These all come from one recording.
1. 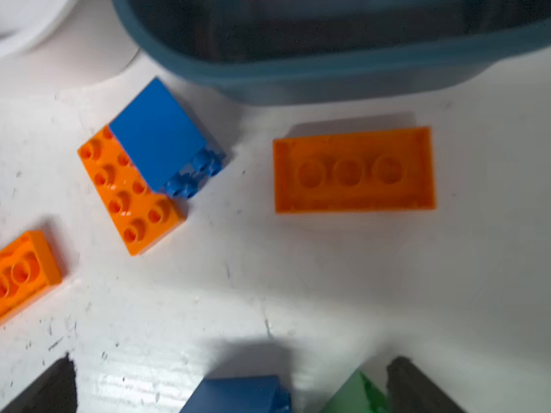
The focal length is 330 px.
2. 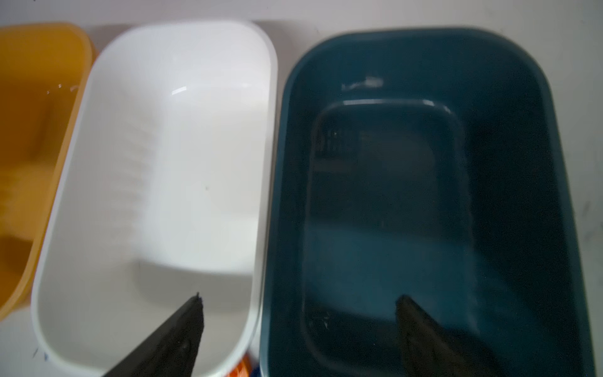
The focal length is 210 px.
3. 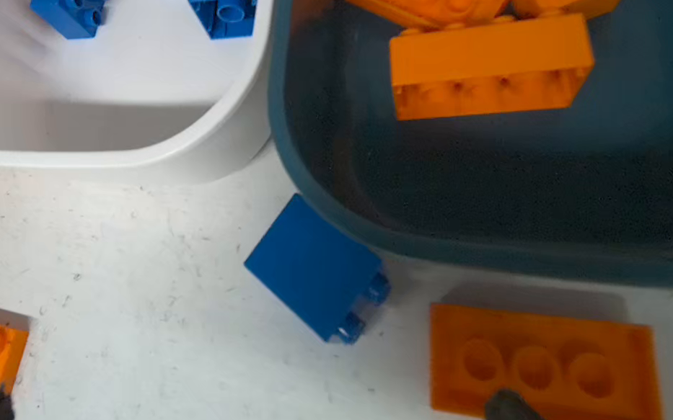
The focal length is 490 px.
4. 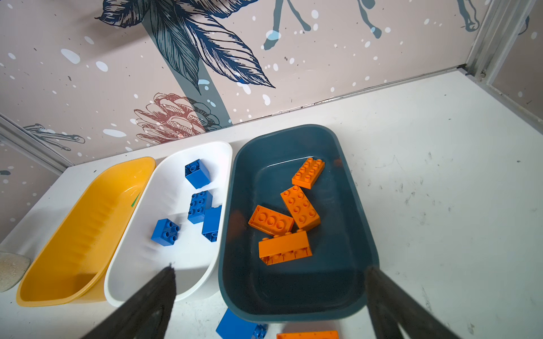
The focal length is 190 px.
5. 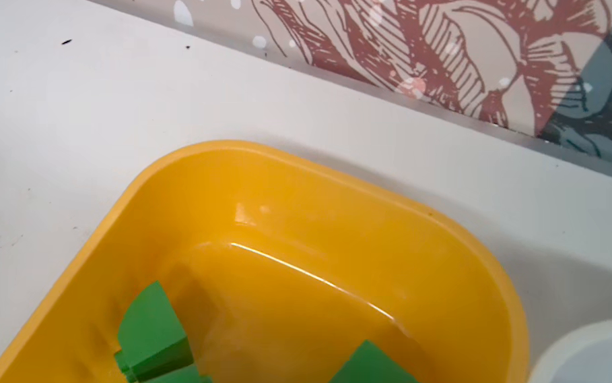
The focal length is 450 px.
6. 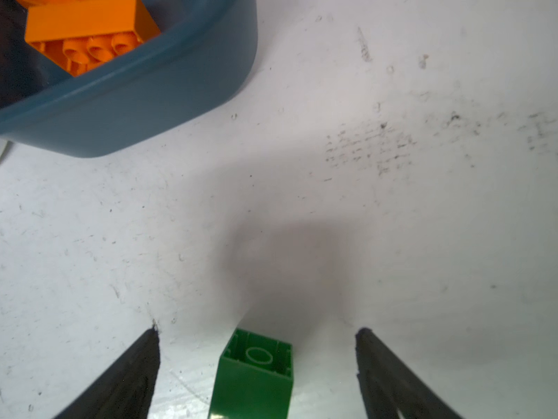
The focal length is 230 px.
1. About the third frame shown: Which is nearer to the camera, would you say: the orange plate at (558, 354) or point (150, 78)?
the orange plate at (558, 354)
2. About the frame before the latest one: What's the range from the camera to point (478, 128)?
36.3 cm
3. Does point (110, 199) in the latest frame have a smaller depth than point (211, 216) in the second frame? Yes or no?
yes
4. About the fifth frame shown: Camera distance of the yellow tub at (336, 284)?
24.4 cm
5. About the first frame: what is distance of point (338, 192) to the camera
15.0 cm
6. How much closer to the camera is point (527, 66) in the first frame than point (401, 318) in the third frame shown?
4.6 cm
